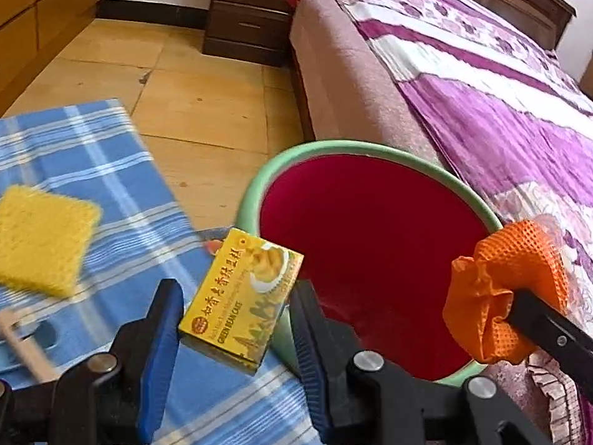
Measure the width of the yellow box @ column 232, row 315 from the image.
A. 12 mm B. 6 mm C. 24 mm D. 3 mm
C
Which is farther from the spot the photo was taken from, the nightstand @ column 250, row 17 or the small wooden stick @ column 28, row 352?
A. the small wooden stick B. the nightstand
B
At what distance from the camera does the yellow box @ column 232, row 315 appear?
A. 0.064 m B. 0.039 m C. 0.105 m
C
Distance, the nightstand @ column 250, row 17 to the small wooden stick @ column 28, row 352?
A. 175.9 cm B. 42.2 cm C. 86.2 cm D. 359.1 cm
A
